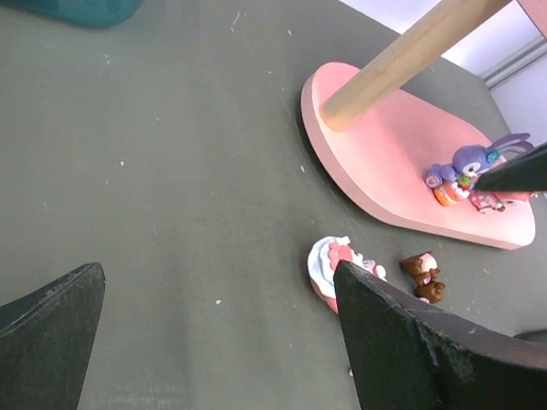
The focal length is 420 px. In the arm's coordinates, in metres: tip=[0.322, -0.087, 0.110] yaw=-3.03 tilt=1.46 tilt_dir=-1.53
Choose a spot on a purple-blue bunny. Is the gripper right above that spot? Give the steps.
Purple-blue bunny: at (471, 160)
Where the gripper would land: (124, 337)
Gap right in the image ~ 0.288 m
Gap up in the image ~ 0.192 m
Image right, in the arm's axes = (cos(yaw), sin(yaw)) = (cos(-3.03), sin(-3.03)) = (-0.994, -0.111)
Image up, in the arm's axes = (-sin(yaw), cos(yaw)) = (0.111, -0.994)
Move = gap right * image right + gap up * image up = 0.288 * (-0.994, -0.111) + 0.192 * (0.111, -0.994) = (-0.265, -0.223) m
New position = tip + move = (0.322, -0.087) + (-0.265, -0.223) = (0.057, -0.310) m
Distance to move = sqrt((-0.265)**2 + (-0.223)**2) = 0.346 m
Lined up (within 0.02 m)? 0.346 >= 0.02, so no
